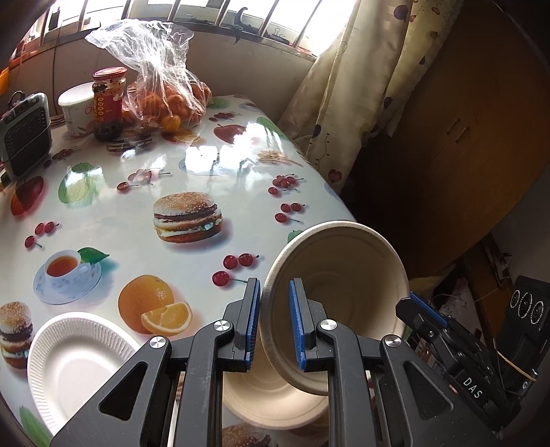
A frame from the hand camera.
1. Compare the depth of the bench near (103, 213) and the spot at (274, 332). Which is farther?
the bench near (103, 213)
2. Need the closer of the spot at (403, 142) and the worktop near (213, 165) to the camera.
the worktop near (213, 165)
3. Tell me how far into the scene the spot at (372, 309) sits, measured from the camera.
about 16.5 cm
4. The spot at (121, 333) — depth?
about 13.7 cm
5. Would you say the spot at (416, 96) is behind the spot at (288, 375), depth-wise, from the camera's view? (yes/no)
yes
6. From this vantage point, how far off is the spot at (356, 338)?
about 6.9 cm
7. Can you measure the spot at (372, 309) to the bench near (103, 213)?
about 32.7 cm
